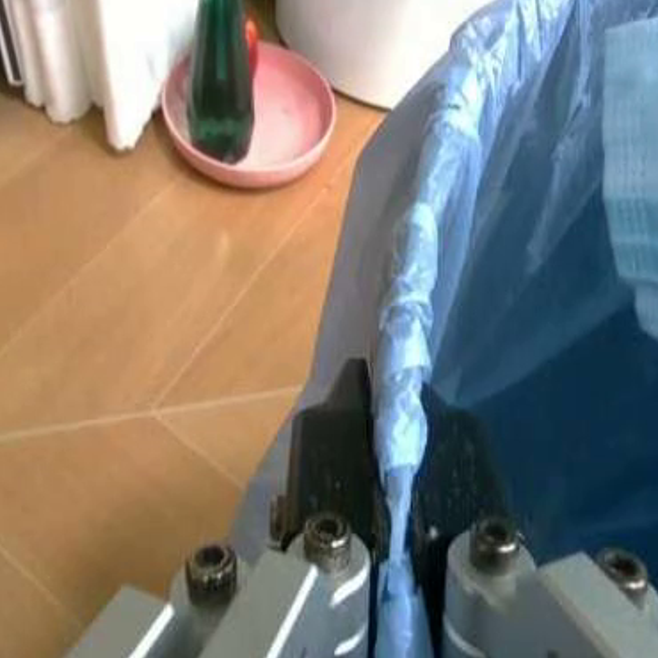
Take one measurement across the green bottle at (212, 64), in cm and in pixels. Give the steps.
Physical size ~ 6.0 cm
Edge pixels: (192, 64), (248, 64)
Size in the image = 248 - 192 = 56 px
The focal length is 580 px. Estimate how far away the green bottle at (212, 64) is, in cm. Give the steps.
Depth = focal length * physical size / size in the image = 580 * 6.0 / 56 = 62.1 cm
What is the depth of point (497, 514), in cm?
9.8
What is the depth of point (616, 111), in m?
0.17
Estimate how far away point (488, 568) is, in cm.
8.8
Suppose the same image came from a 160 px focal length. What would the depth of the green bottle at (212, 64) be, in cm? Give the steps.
Depth = focal length * physical size / size in the image = 160 * 6.0 / 56 = 17.1 cm
